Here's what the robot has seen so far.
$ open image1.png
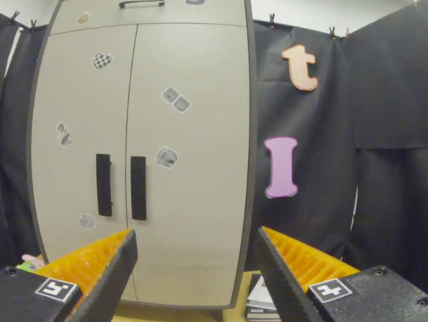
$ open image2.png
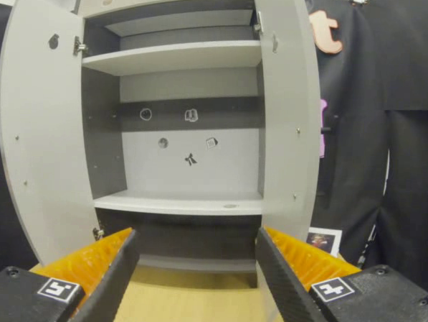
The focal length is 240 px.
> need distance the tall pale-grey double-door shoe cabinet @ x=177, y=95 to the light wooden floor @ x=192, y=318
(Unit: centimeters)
86.3 centimeters
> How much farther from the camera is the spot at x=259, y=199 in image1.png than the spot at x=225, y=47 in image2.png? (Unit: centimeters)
57.0 centimeters
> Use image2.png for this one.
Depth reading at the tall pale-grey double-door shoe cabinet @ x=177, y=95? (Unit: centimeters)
79.1 centimeters
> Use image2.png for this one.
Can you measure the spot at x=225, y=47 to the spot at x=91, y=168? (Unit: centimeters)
52.6 centimeters
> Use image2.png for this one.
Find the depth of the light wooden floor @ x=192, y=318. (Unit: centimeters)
56.4 centimeters
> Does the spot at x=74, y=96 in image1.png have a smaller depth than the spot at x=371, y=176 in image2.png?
yes
